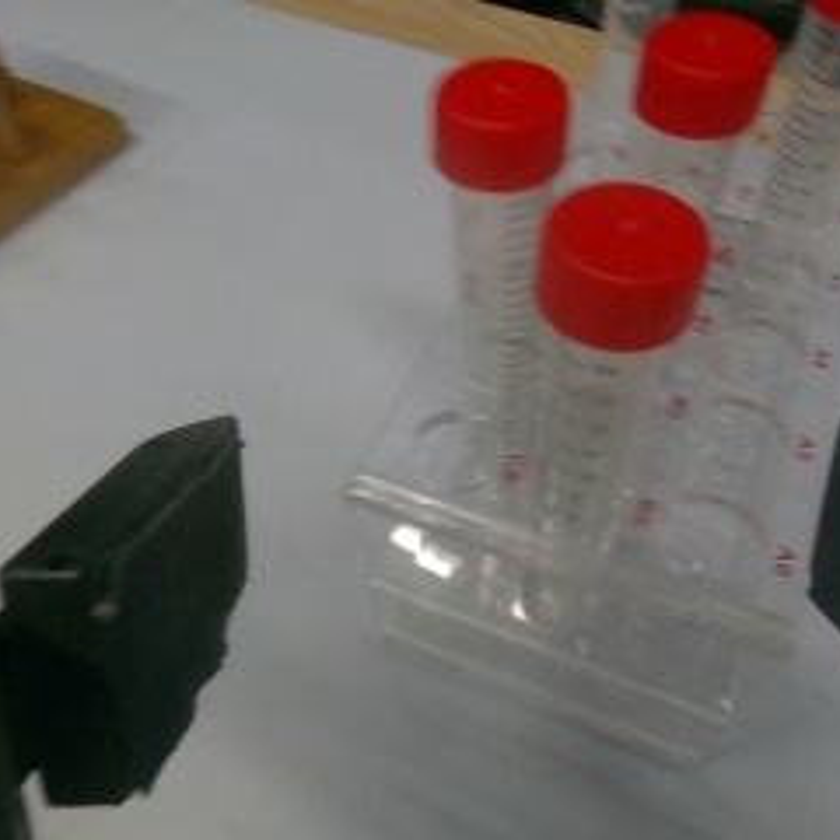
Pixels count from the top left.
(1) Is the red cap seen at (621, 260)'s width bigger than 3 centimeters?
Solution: no
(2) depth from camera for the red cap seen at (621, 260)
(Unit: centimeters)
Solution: About 8.9 centimeters from the camera.
